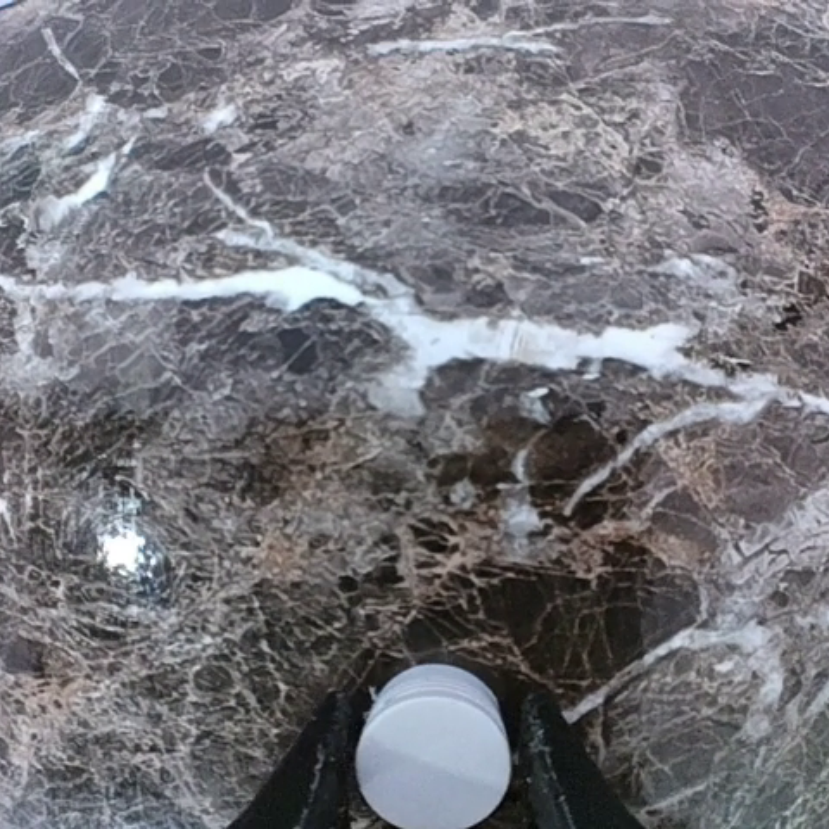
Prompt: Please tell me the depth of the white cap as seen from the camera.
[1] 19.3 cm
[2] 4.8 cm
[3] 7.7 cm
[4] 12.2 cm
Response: [3] 7.7 cm

